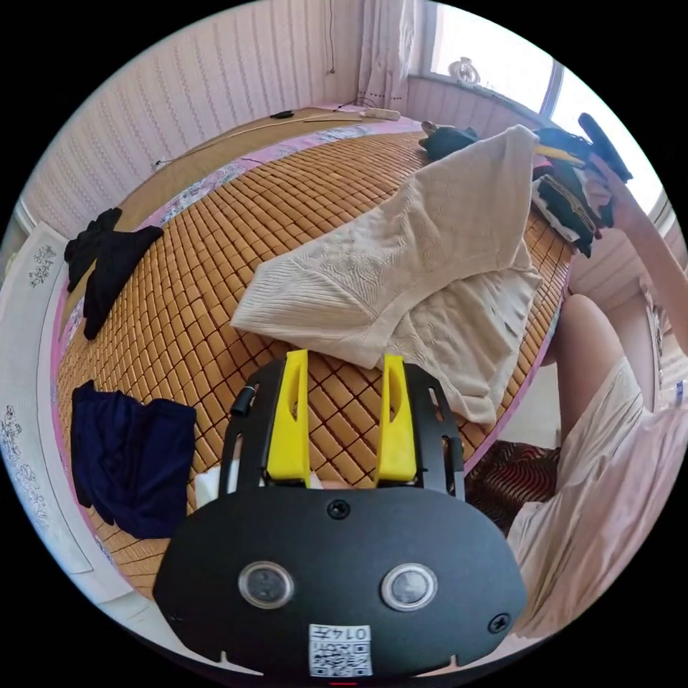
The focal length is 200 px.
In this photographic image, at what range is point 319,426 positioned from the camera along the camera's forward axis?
218mm

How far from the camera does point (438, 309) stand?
0.252 m

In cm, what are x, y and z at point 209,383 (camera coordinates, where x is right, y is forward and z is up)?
(-18.2, 23.0, -4.2)

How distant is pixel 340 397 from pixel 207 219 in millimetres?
488

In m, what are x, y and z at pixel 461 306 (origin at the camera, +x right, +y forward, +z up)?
(0.161, 0.252, 0.062)

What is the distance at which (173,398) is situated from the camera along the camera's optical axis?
22.3cm

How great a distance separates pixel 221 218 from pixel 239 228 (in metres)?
0.087

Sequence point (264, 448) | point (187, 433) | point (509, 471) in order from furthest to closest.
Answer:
point (509, 471)
point (187, 433)
point (264, 448)

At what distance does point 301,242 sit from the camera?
0.995 ft

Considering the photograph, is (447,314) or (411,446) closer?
(411,446)

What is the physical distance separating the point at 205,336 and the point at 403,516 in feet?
1.016

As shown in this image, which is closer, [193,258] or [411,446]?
[411,446]

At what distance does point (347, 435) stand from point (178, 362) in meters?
0.263

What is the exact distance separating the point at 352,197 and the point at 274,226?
0.173 m

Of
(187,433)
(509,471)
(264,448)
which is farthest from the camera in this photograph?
(509,471)

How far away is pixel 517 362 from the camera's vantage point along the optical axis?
0.792 ft

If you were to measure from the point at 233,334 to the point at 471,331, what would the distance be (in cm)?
32.5

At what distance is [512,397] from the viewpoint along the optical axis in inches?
8.87

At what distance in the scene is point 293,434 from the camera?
0.233ft

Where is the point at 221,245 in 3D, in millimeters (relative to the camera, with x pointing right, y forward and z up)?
(-236, 306, 198)

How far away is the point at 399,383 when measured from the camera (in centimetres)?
9.5

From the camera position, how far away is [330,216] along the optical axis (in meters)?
0.324
